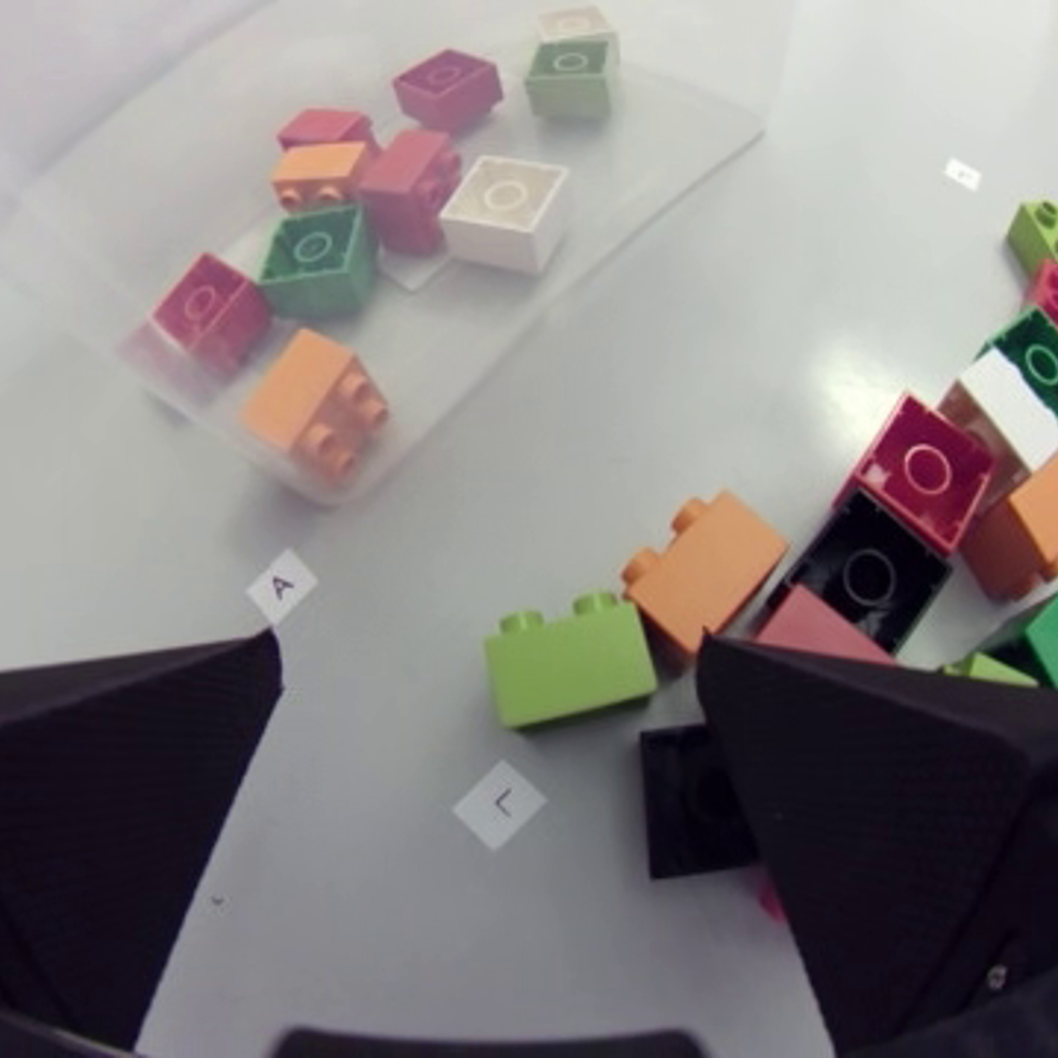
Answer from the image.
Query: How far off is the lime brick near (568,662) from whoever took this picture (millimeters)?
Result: about 126 millimeters
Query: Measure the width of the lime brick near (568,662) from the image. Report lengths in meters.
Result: about 0.020 meters
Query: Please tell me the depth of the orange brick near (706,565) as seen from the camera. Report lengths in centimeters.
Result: about 12.9 centimeters
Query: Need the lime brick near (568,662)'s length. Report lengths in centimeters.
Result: about 3.2 centimeters
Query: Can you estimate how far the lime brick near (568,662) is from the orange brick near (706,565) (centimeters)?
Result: about 3.4 centimeters
